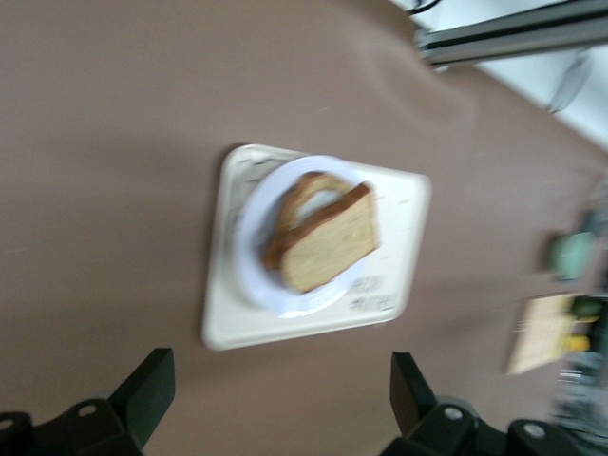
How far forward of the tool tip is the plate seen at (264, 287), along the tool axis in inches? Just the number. 12.9
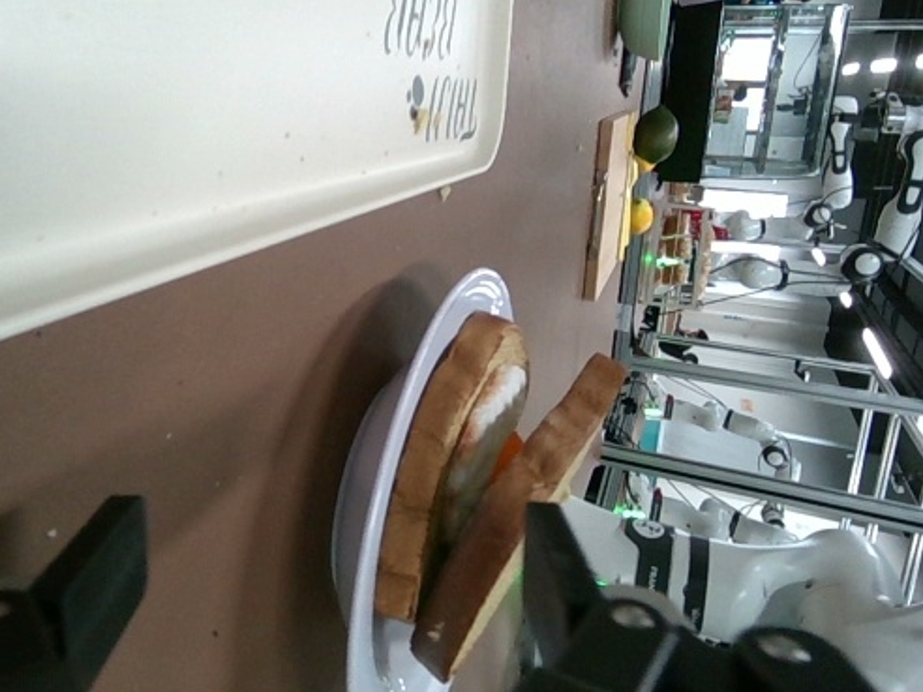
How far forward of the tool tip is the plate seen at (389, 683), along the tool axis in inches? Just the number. 5.0
